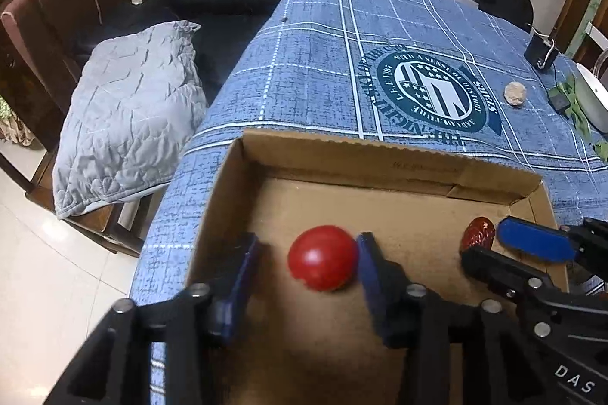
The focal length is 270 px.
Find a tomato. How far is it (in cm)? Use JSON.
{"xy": [323, 255], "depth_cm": 10.4}
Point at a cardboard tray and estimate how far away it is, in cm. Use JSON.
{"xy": [306, 366], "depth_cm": 9.8}
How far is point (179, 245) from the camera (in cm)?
12.9
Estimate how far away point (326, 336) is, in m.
0.107
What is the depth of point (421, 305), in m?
0.068
